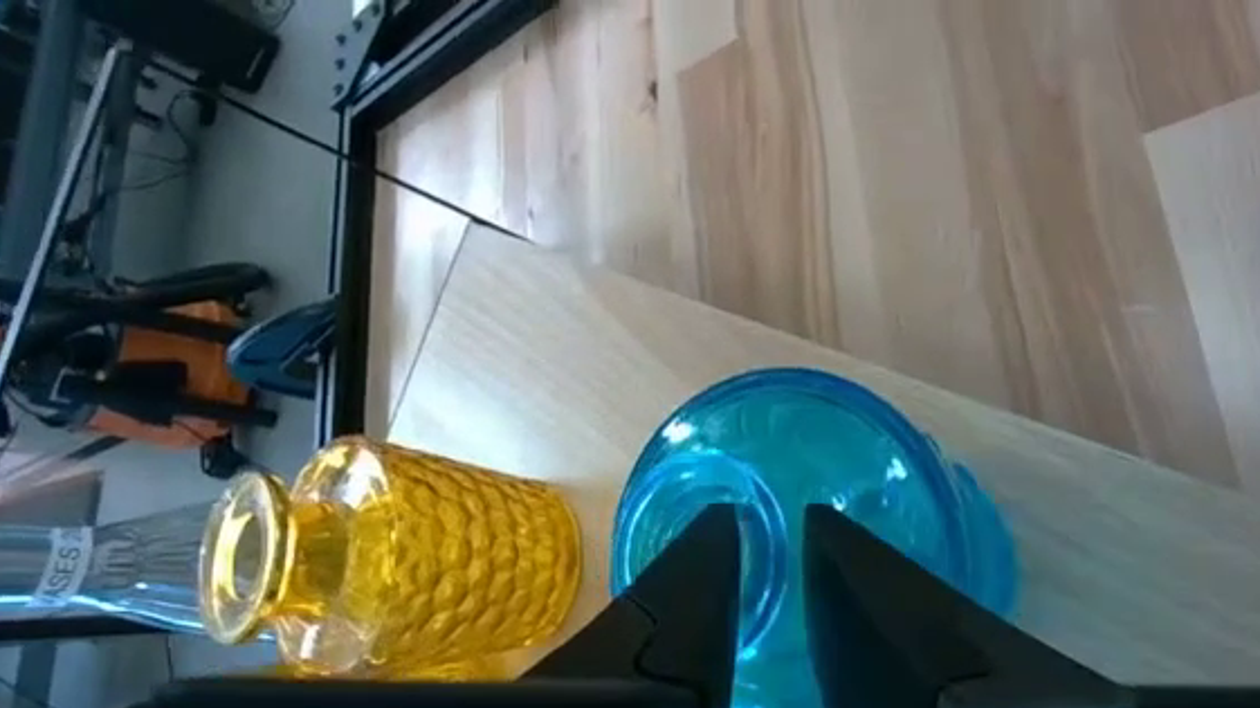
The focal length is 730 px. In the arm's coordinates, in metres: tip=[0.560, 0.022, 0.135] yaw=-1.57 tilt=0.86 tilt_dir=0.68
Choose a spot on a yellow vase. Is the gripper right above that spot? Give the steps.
Yellow vase: at (400, 565)
Going straight down, the gripper lands at: (779, 537)
Offset right in the image ≈ -0.127 m
Offset up in the image ≈ 0.003 m
Image right, in the arm's axes = (cos(yaw), sin(yaw)) = (cos(-1.57), sin(-1.57)) = (0.001, -1.000)
Image up, in the arm's axes = (-sin(yaw), cos(yaw)) = (1.000, 0.001)
Move = offset right · image right + offset up · image up = -0.127 · (0.001, -1.000) + 0.003 · (1.000, 0.001) = (0.003, 0.127) m
Goal = tip + move = (0.560, 0.022) + (0.003, 0.127) = (0.563, 0.149) m
Length of the move = √(0.003² + 0.127²) = 0.127 m
Lined up (within 0.02 m)? 0.127 ≥ 0.02, so no
